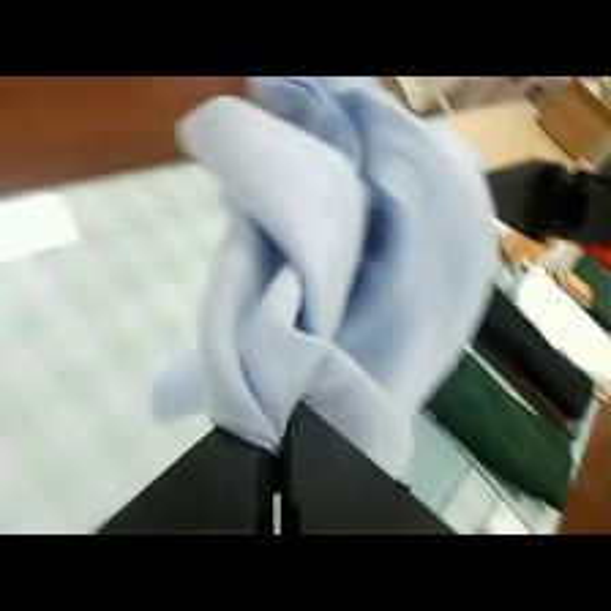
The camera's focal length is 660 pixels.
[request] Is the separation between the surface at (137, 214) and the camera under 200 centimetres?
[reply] yep
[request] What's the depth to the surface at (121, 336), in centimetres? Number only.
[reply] 76.2
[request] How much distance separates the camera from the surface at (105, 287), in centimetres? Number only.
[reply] 79.2
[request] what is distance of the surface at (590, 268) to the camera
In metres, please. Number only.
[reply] 1.893
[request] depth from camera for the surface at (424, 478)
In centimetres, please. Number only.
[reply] 91.7
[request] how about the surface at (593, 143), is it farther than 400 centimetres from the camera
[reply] nope
